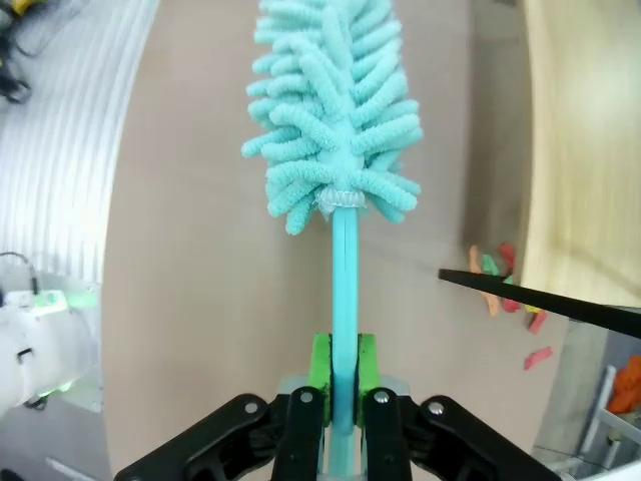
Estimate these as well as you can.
**Estimate the real-world distance between the point at 104,260 and the point at 604,131. A rough figure will do.**
about 21 inches

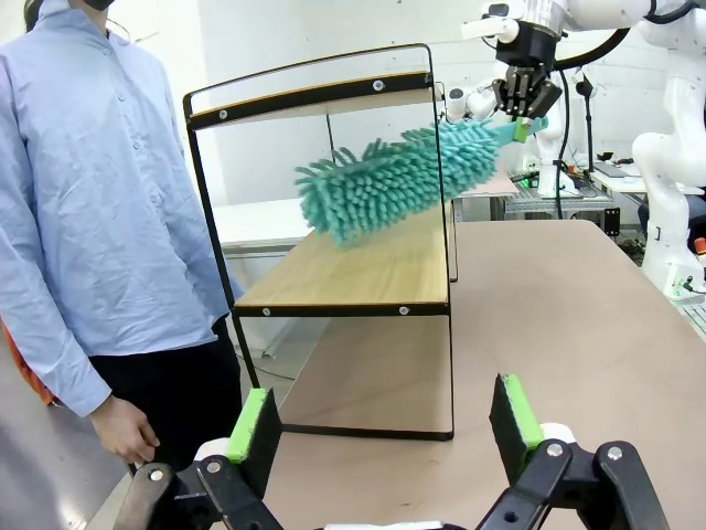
**Estimate the real-world distance between the point at 651,128 and the point at 571,358. A rough figure will do.**
about 140 inches

